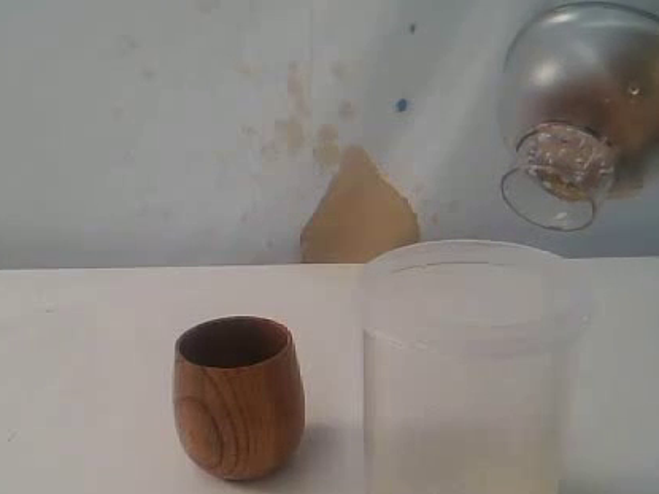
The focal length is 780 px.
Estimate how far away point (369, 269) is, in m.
0.343
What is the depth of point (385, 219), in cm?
71.0
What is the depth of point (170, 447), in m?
0.477
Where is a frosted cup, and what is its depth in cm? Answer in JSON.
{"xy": [469, 418], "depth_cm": 31.8}
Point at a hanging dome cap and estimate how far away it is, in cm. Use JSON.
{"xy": [604, 84], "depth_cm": 26.1}
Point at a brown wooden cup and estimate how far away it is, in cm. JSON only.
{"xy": [238, 396], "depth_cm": 40.2}
